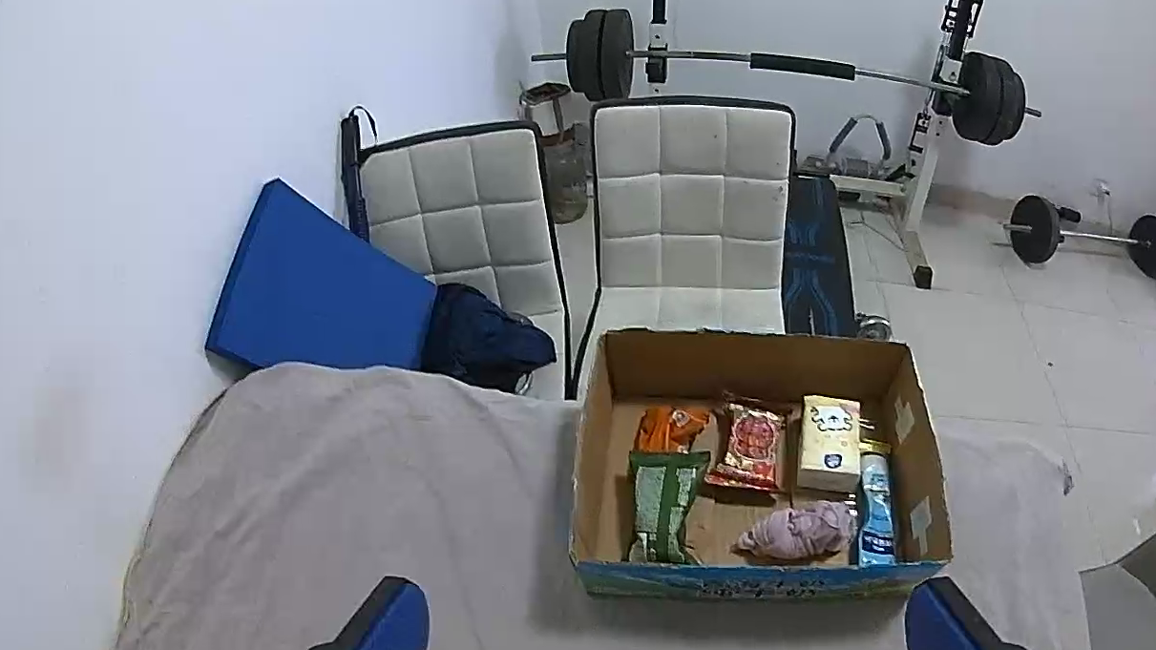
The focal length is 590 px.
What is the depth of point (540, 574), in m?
0.55
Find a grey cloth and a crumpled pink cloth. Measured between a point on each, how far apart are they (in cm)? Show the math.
Grey cloth: at (430, 525), depth ≈ 58.0 cm
Crumpled pink cloth: at (797, 530), depth ≈ 53.0 cm
Offset across the image ≈ 37.2 cm
Depth offset = 58.0 − 53.0 = 5.0 cm
Distance = √(offset across the image² + depth offset²) = √(37.2² + 5.0²) = 37.5 cm
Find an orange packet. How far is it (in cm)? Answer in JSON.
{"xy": [672, 426], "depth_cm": 60.2}
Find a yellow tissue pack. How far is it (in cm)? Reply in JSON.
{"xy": [829, 444], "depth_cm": 57.9}
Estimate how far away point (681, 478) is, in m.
0.55
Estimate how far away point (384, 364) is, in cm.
95.0
